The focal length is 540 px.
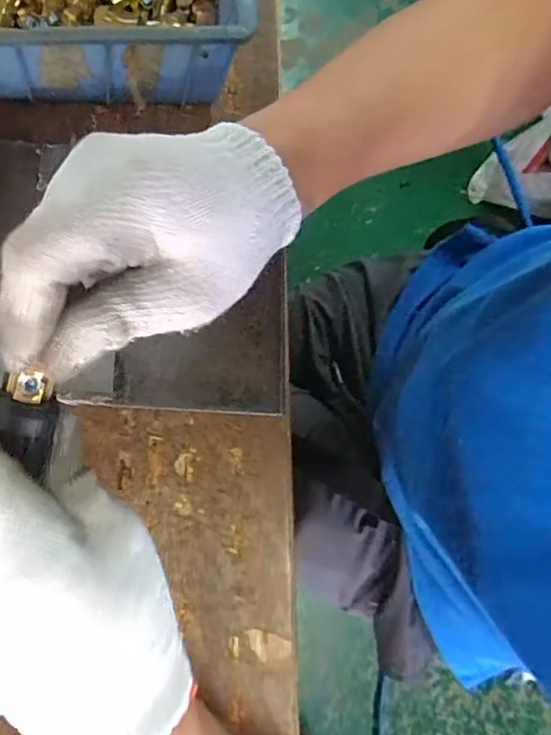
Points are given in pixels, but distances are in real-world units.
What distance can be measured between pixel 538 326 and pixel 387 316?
8.37 inches

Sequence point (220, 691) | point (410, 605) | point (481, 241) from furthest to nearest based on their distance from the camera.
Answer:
point (481, 241) > point (410, 605) > point (220, 691)

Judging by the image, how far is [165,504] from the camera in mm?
340

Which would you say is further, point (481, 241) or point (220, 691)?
point (481, 241)

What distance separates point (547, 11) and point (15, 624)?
0.354 meters

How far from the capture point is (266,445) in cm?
36.5

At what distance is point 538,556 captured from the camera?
1.061 feet

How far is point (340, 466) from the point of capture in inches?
18.47

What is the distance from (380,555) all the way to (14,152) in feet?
1.369

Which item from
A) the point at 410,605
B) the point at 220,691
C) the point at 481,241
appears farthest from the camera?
the point at 481,241

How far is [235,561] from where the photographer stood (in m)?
0.348

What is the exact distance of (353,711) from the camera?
1142 millimetres

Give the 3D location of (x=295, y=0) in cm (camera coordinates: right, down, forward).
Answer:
(3.4, -88.8, 124.6)

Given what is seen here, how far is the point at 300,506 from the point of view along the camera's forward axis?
0.455 m

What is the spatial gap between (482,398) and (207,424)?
0.156 metres

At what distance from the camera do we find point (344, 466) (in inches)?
18.54

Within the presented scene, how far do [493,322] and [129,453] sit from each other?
247 millimetres

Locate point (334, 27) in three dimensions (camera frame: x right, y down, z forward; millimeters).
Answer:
(130, -872, 1352)

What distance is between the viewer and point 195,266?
20.0cm

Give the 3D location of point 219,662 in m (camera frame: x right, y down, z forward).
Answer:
(-0.041, 0.164, 0.339)

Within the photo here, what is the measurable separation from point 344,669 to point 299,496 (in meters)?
0.828

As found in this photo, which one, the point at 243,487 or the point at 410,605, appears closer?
the point at 243,487
